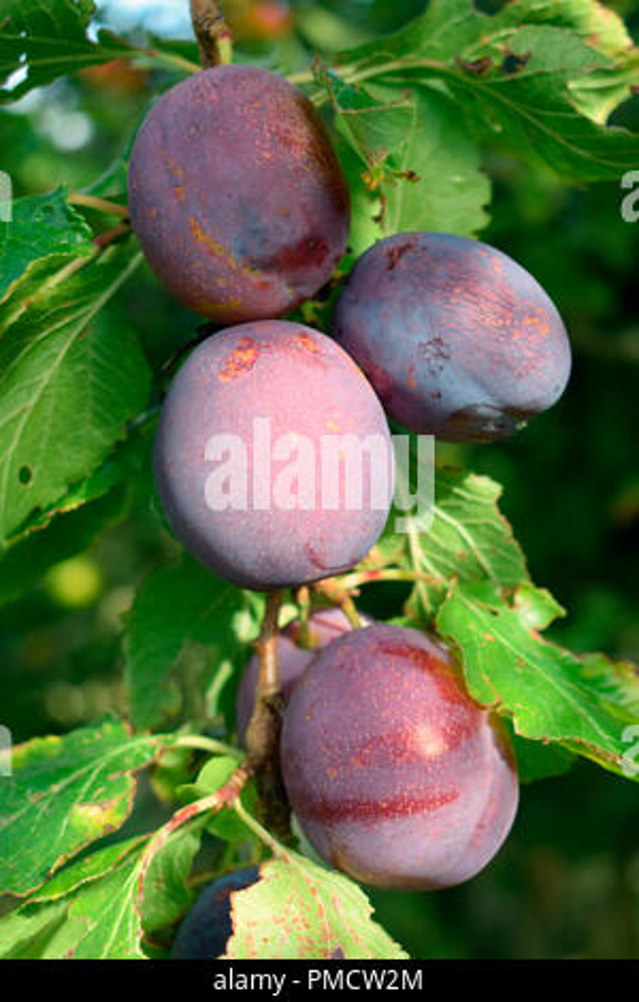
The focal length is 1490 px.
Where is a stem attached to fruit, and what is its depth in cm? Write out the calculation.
Location: (269, 725)
Edges: (267, 598), (273, 830)
Span in pixels = √((273 − 267)² + (830 − 598)²) = 232 px
True span ≈ 4.8 cm
Distance from the camera = focal length × true span ÷ span in pixels = 1490 × 4.8 ÷ 232 = 30.8 cm
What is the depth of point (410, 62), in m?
0.321
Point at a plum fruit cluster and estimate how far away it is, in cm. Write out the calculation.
Location: (316, 386)
Edges: (265, 73), (405, 885)
Span in pixels = √((405 − 265)² + (885 − 73)²) = 824 px
True span ≈ 15.6 cm
Distance from the camera = focal length × true span ÷ span in pixels = 1490 × 15.6 ÷ 824 = 28.2 cm
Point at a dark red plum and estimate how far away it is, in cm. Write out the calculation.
Location: (273, 457)
Edges: (250, 325), (297, 583)
Span in pixels = √((297 − 250)² + (583 − 325)²) = 262 px
True span ≈ 4.7 cm
Distance from the camera = focal length × true span ÷ span in pixels = 1490 × 4.7 ÷ 262 = 26.7 cm
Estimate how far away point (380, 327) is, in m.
0.285
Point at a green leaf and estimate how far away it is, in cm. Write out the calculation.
Location: (305, 917)
Edges: (233, 904), (405, 954)
Span in pixels = √((405 − 233)² + (954 − 904)²) = 179 px
True span ≈ 3.4 cm
Distance from the camera = focal length × true span ÷ span in pixels = 1490 × 3.4 ÷ 179 = 28.3 cm
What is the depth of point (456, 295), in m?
0.283
